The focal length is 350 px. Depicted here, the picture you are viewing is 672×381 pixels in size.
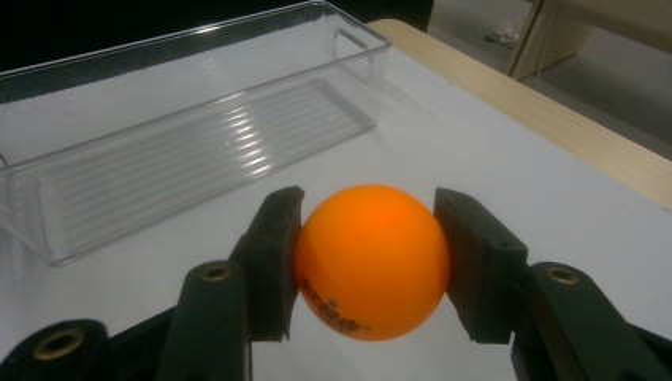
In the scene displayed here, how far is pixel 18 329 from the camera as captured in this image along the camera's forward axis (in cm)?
18.1

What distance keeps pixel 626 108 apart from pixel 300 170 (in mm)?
1835

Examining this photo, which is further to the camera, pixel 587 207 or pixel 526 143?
pixel 526 143

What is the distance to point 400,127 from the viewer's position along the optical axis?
0.298m

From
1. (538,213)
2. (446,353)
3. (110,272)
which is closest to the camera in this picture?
(446,353)

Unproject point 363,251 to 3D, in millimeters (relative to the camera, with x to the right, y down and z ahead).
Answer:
(6, 13, 76)

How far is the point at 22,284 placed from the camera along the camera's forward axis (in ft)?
0.646

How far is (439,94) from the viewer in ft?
1.101

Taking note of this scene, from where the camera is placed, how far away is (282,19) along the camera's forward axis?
11.35 inches

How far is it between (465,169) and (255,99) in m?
0.164

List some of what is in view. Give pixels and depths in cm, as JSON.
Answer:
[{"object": "orange ball", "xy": [373, 257], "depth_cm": 7.5}, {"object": "tray", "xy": [189, 37], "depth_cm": 25.6}]

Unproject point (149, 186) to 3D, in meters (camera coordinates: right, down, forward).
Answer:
(-0.133, -0.003, 0.246)

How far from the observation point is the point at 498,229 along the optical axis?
0.075 metres

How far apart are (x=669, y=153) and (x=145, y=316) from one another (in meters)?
1.803

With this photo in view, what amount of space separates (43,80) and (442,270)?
27.1 centimetres

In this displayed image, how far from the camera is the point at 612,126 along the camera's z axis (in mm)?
1421

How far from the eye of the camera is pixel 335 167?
10.46 inches

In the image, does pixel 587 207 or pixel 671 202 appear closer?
pixel 587 207
